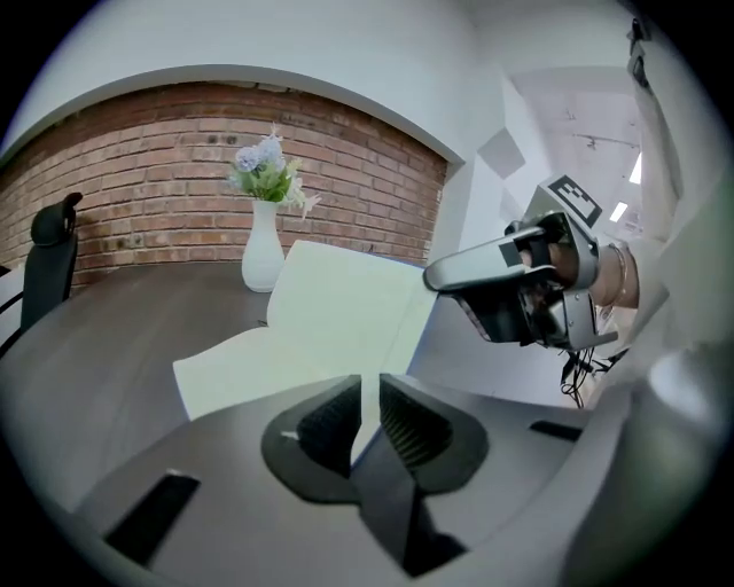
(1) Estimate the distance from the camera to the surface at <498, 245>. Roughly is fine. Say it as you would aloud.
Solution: Eleven centimetres
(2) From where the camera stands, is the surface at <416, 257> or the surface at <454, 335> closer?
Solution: The surface at <454, 335>
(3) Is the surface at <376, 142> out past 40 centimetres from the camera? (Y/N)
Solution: Y
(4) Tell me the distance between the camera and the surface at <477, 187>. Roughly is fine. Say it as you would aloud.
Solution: Seventy-nine centimetres
